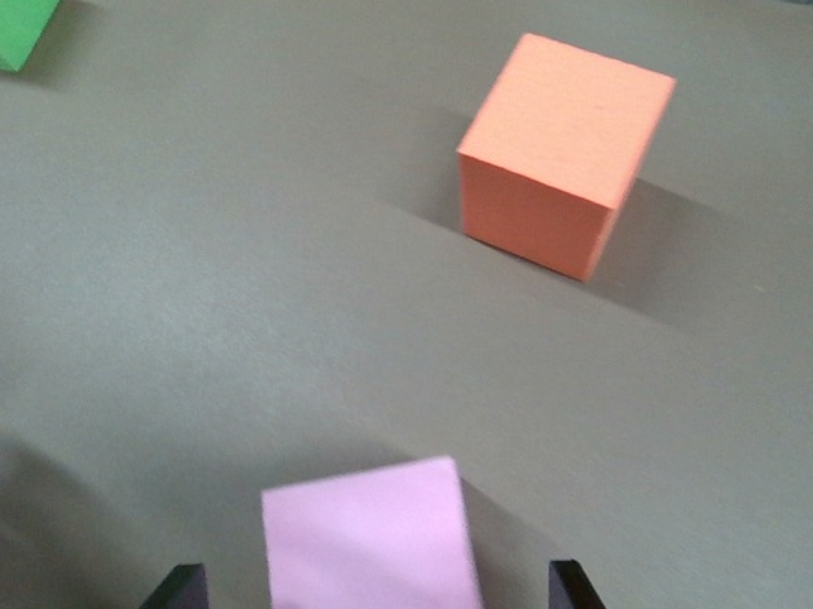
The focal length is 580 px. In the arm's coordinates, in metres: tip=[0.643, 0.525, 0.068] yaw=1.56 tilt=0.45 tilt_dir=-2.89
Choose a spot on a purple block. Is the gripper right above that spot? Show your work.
Purple block: at (375, 594)
Going straight down, the gripper lands at: (382, 571)
Offset right in the picture ≈ -0.003 m
Offset up in the picture ≈ -0.006 m
Picture right, in the arm's axes = (cos(yaw), sin(yaw)) = (cos(1.56), sin(1.56)) = (0.011, 1.000)
Picture up, in the arm's axes = (-sin(yaw), cos(yaw)) = (-1.000, 0.011)
Move = offset right * picture right + offset up * picture up = -0.003 * (0.011, 1.000) + (-0.006) * (-1.000, 0.011) = (0.006, -0.003) m
New position = tip + move = (0.643, 0.525) + (0.006, -0.003) = (0.649, 0.522) m
Length of the move = sqrt(0.006^2 + (-0.003)^2) = 0.007 m
Lined up (within 0.02 m)? 0.007 < 0.02, so yes
